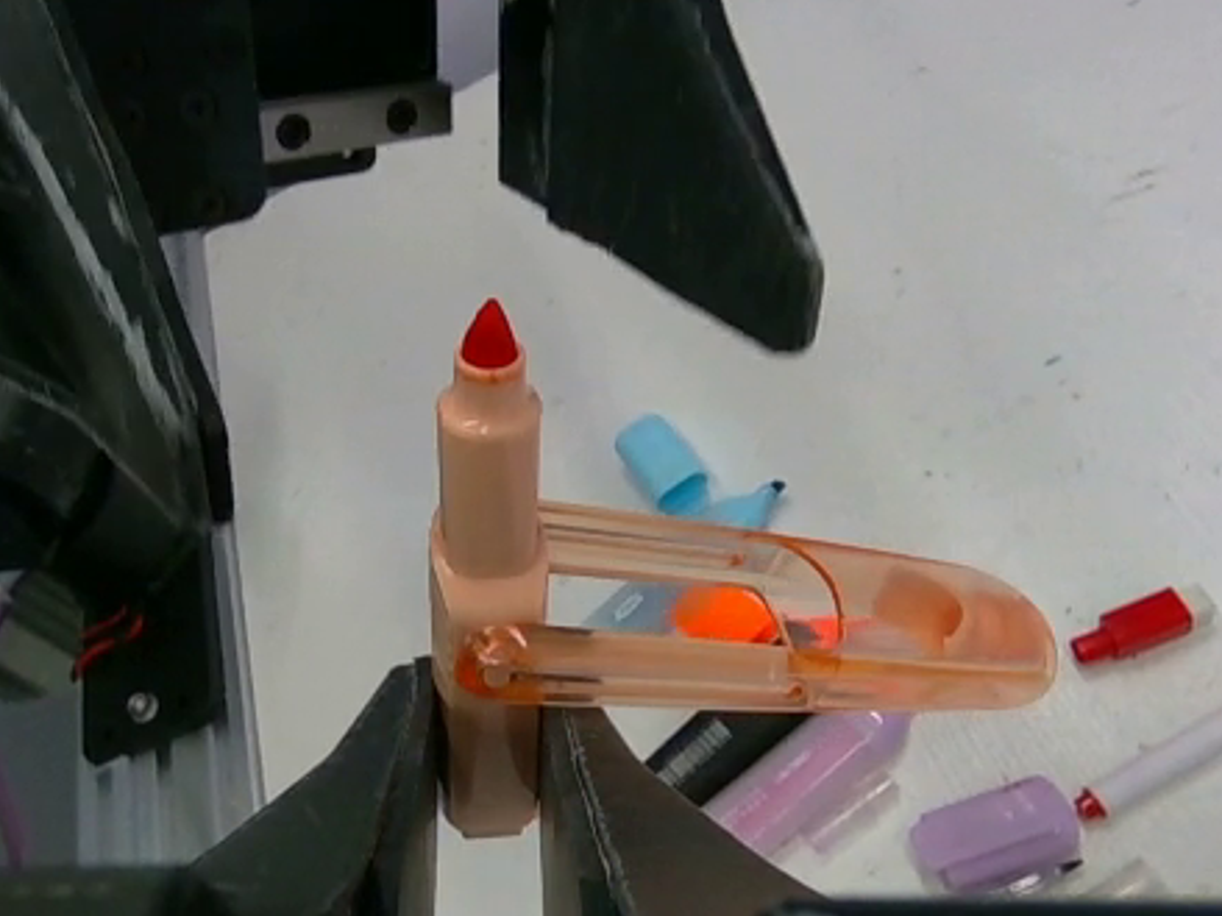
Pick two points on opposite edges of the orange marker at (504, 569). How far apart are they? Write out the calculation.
True size ≈ 1.2 cm
Opposite edges: (432, 569), (546, 569)
Apparent size = 546 - 432 = 114 px
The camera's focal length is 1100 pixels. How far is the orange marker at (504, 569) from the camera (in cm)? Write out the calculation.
Depth = focal length * true size / apparent size = 1100 * 1.2 / 114 = 11.6 cm
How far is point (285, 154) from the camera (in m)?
0.178
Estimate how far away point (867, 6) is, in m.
0.547
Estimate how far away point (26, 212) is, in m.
0.119
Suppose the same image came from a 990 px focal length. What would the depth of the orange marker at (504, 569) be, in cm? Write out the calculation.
Depth = focal length * true size / apparent size = 990 * 1.2 / 114 = 10.4 cm
